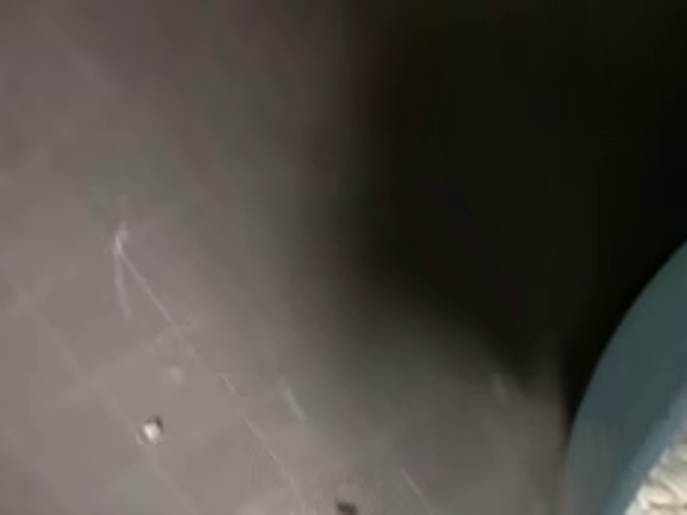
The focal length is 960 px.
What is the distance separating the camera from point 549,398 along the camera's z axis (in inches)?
4.68

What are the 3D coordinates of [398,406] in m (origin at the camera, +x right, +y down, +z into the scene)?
(0.007, 0.019, 0.121)

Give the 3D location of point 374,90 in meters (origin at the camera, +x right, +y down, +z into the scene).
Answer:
(0.004, -0.019, 0.111)

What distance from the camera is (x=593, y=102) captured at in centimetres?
10.9

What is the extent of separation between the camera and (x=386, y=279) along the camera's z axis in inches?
4.60

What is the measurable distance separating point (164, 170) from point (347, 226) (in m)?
0.022

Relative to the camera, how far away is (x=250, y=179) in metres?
0.115

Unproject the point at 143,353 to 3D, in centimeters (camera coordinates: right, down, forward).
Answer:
(-2.3, 1.2, 12.2)

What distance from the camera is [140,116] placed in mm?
114

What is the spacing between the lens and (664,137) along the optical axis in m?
0.110

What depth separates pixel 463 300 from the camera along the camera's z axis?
0.117m

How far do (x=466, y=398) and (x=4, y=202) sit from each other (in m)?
0.058

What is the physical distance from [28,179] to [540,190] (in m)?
0.058

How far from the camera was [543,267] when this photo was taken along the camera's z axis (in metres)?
0.115

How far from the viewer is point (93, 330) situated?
12.1 cm

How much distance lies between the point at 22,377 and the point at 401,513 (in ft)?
0.162

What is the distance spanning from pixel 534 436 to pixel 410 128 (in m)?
0.042
